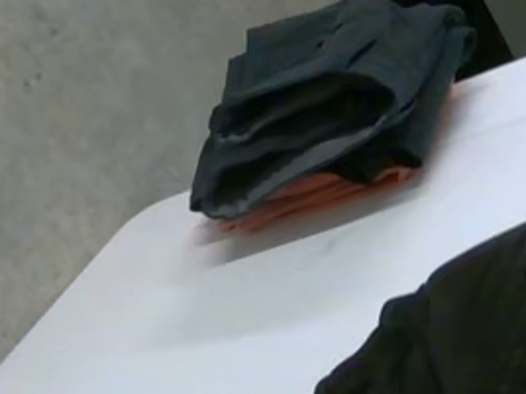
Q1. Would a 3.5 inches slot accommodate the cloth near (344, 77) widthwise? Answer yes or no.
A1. no

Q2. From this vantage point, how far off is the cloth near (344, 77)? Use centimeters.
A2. 57.0 centimeters

